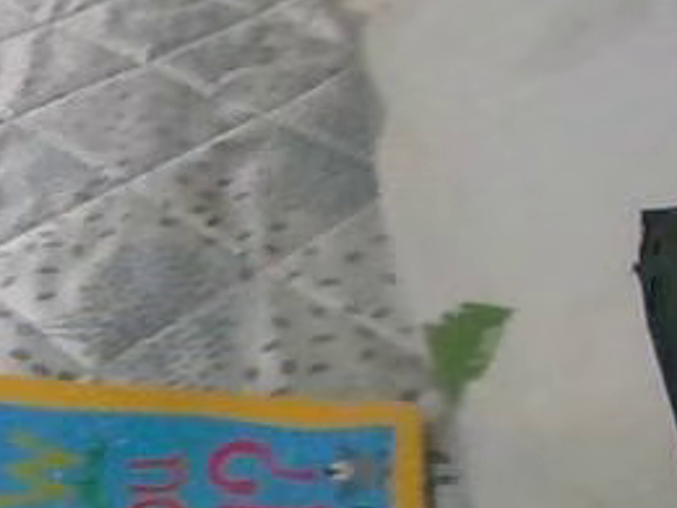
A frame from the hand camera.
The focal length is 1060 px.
Operator: Report the depth value at pixel <420, 264>. (Unit: centimeters) A rough figure will do.
Robot: 38
Operator: Distance of pixel <584, 491> from the lens? (Unit: centimeters) A rough figure will do.
Robot: 27
Operator: What is the distance between the camera and pixel <134, 319>? (Unit: centimeters) A rough figure will do.
Robot: 45
Operator: Quick one: depth of pixel <410, 76>? (Unit: centimeters) A rough figure will do.
Robot: 43
